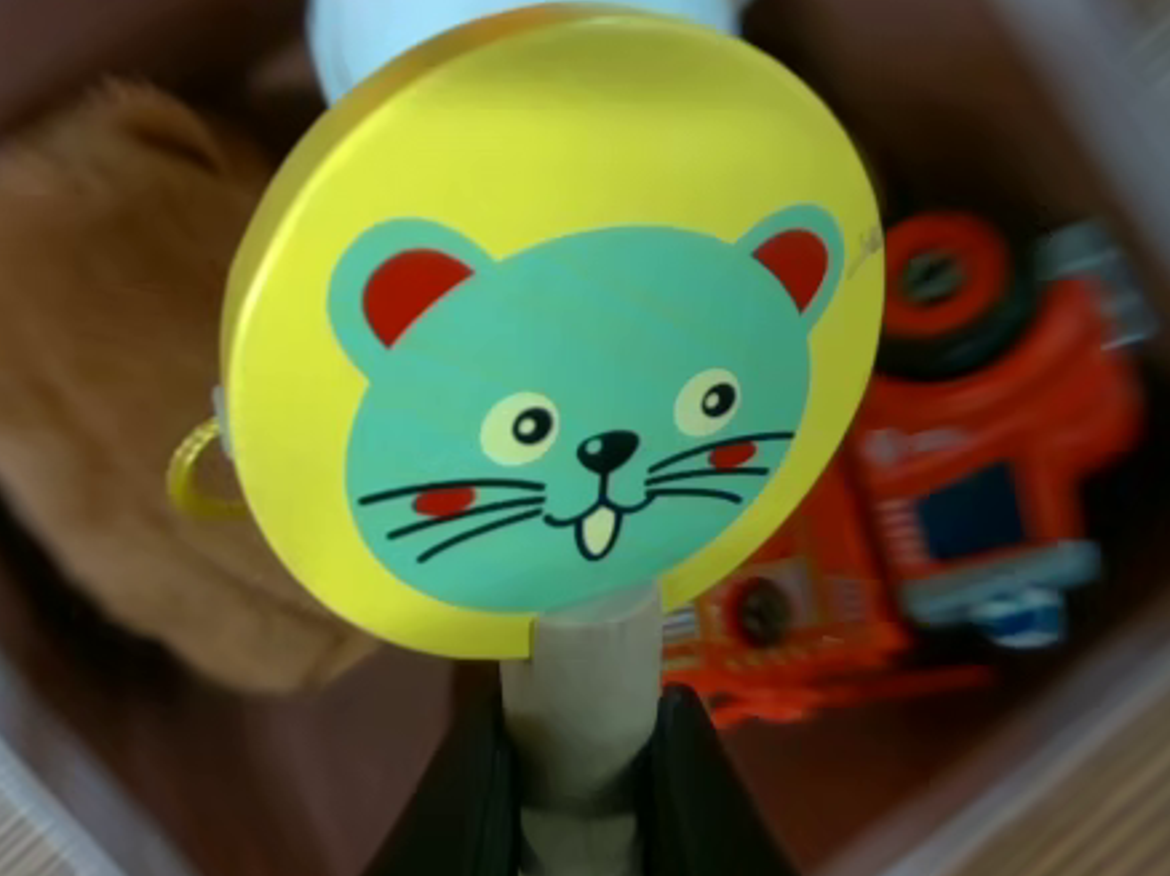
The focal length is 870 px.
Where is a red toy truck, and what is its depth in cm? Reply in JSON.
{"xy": [928, 540], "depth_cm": 14.1}
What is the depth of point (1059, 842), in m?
0.235
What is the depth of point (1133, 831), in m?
0.237
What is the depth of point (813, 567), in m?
0.149
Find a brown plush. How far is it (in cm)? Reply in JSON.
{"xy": [81, 228], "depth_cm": 13.0}
